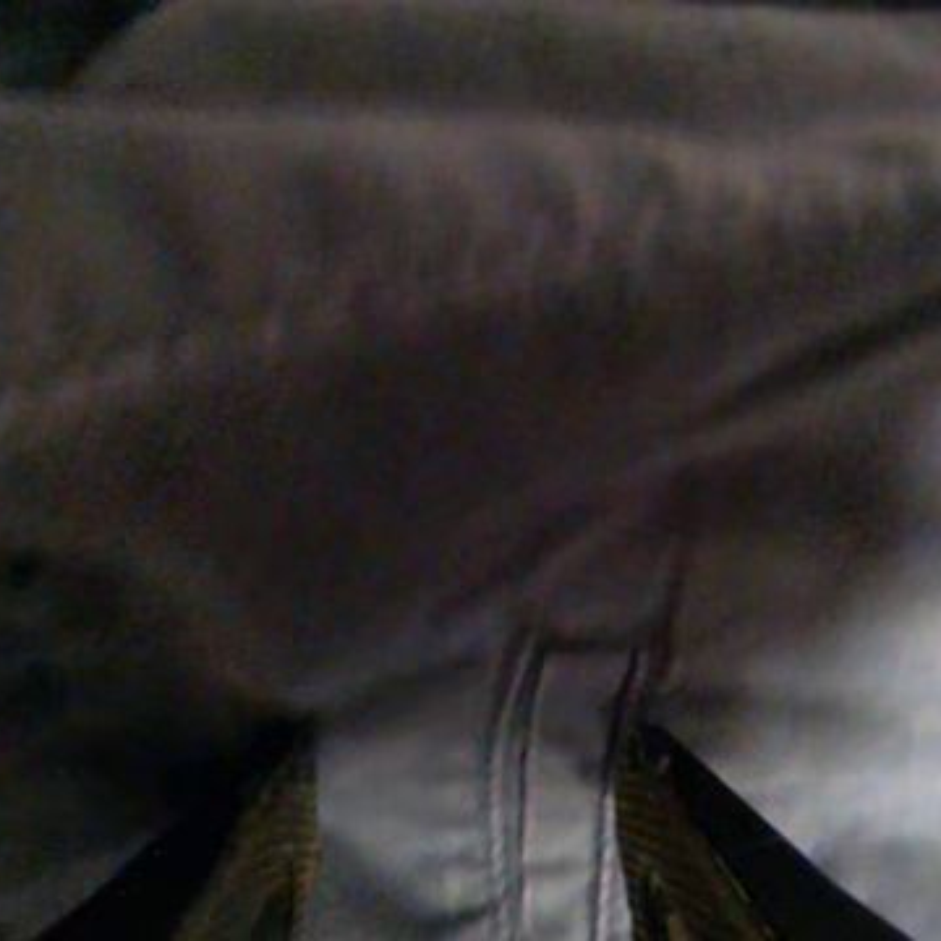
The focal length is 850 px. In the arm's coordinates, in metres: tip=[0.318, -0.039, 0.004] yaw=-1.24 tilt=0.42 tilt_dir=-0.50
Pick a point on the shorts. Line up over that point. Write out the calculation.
Shorts: at (513, 524)
Going straight down, the gripper lands at: (450, 760)
Error right in the image ≈ 0.009 m
Error up in the image ≈ 0.026 m
Image right, in the arm's axes = (cos(yaw), sin(yaw)) = (cos(-1.24), sin(-1.24)) = (0.325, -0.946)
Image up, in the arm's axes = (-sin(yaw), cos(yaw)) = (0.946, 0.325)
Move = error right · image right + error up · image up = 0.009 · (0.325, -0.946) + 0.026 · (0.946, 0.325) = (0.028, 0.000) m
Goal = tip + move = (0.318, -0.039) + (0.028, 0.000) = (0.346, -0.039) m
Length of the move = √(0.028² + 0.000²) = 0.028 m
Lined up to begin with (within 0.02 m)? 0.028 ≥ 0.02, so no
